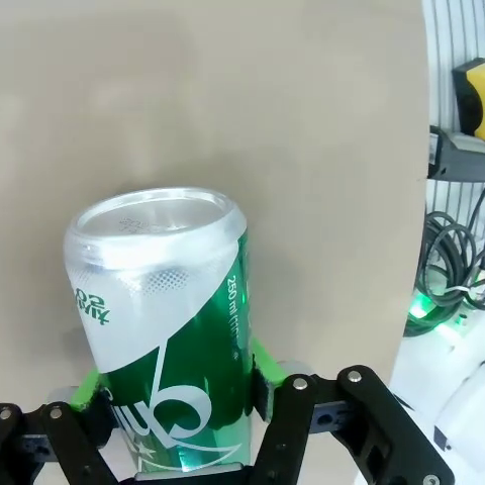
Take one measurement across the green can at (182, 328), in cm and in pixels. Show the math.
Physical span ≈ 4.6 cm
Opposite edges: (85, 333), (248, 326)
Apparent span = √((248 − 85)² + (333 − 326)²) = 163 px
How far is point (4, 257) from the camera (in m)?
0.12
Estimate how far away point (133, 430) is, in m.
0.11
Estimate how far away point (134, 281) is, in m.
0.08
